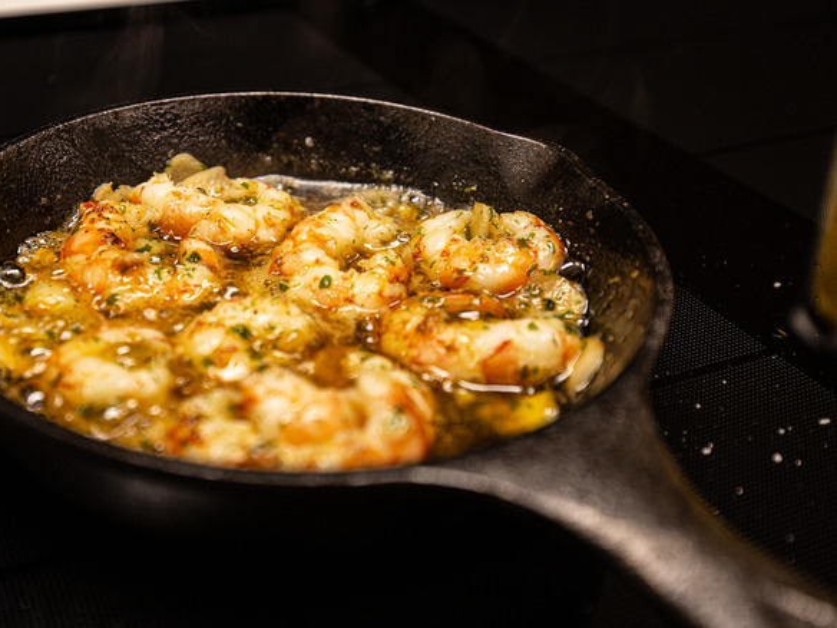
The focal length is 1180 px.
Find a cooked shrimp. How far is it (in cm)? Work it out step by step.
Position in the image: (310, 419)
Edge pixels: (166, 433), (433, 407)
Size in pixels = √((433 − 166)² + (433 − 407)²) = 268 px
True size ≈ 6.6 cm
Distance from the camera = focal length × true size ÷ size in pixels = 1180 × 6.6 ÷ 268 = 29.1 cm
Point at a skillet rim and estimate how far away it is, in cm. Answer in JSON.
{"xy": [23, 417], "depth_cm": 26.0}
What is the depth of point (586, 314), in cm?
36.3
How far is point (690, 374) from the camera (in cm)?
37.4
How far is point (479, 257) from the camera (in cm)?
36.6
